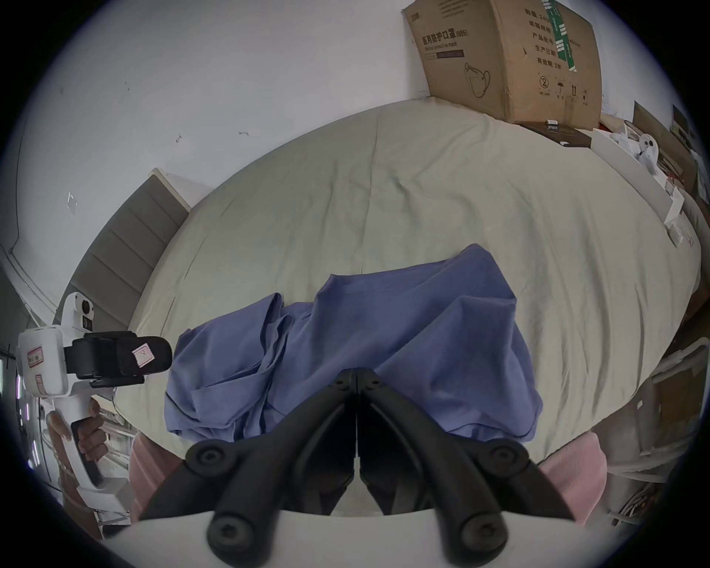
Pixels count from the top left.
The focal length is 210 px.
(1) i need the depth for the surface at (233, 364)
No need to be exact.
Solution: 22 cm
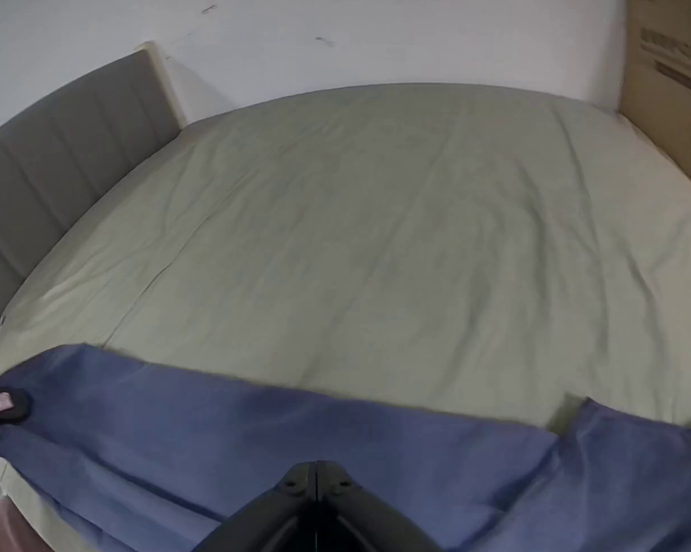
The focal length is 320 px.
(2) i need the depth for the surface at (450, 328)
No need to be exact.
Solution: 24 cm
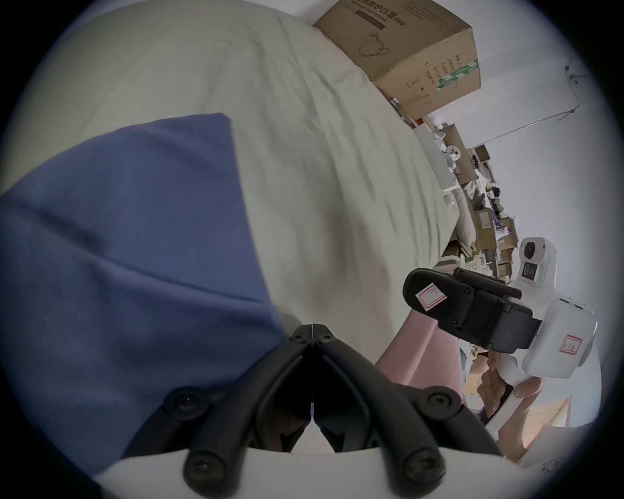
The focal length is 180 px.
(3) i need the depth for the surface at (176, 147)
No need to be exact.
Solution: 8 cm
